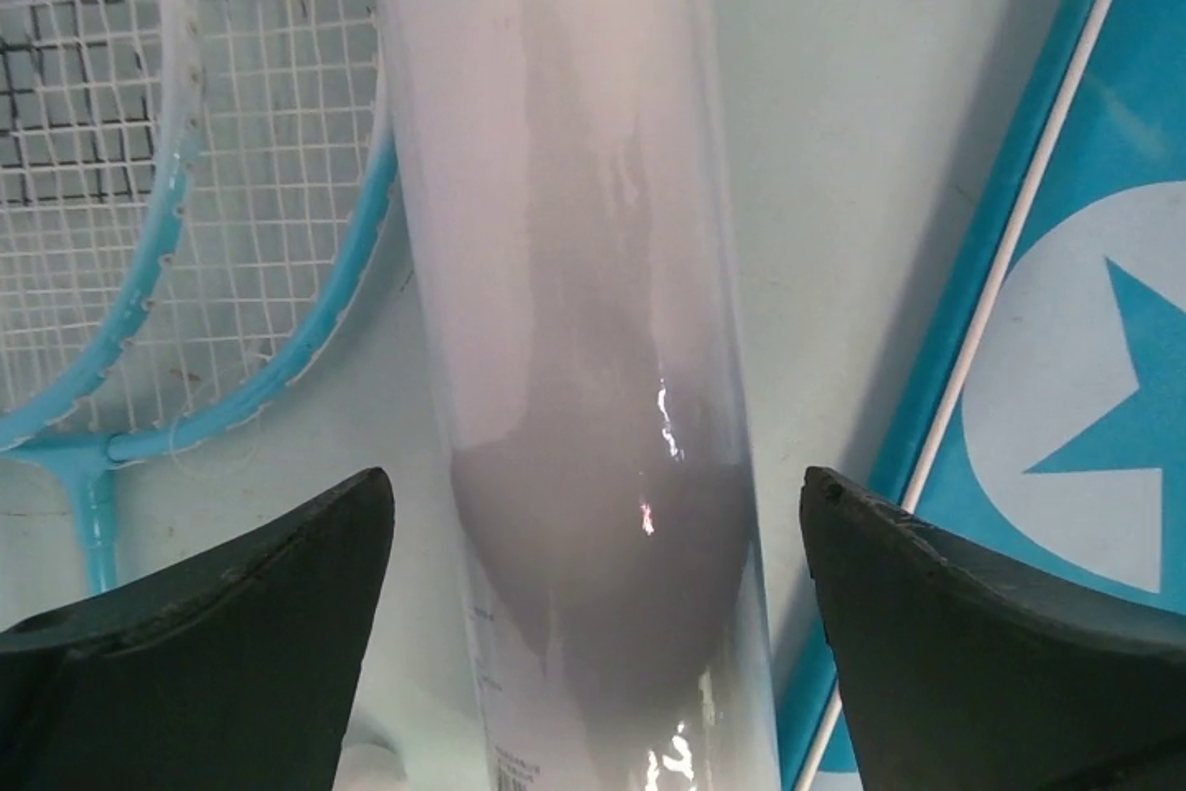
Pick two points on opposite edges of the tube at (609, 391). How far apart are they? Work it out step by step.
Real size ~ 6.0 cm
Edge pixels: (437, 408), (740, 379)
Apparent size = sqrt((740 - 437)**2 + (408 - 379)**2) = 304 px
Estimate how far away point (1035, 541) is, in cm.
16.5
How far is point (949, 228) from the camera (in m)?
0.169
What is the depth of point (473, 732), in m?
0.200
